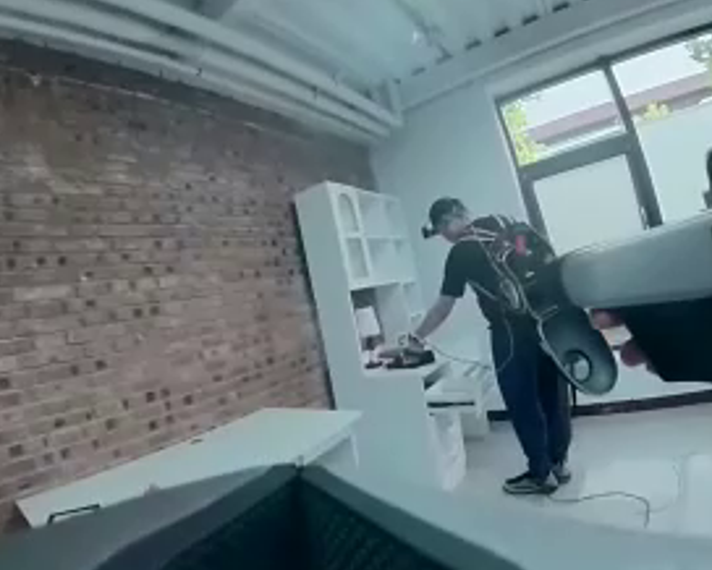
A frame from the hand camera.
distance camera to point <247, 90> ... 2.0 m
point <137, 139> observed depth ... 1.5 m
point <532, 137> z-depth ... 3.1 m
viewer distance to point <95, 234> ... 1.3 m
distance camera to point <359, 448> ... 2.3 m
